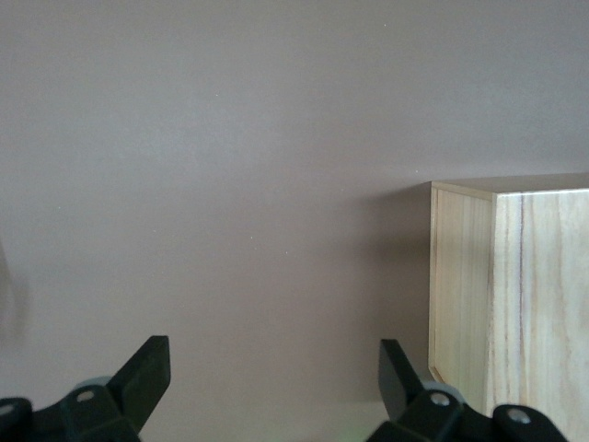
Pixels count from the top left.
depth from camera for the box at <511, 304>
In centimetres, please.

41.2 cm

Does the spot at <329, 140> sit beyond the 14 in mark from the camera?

yes

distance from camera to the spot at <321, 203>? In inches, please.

24.1 in

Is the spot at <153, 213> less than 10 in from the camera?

no

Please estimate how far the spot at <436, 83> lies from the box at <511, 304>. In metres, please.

0.360 m

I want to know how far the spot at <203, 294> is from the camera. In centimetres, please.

64.5 cm

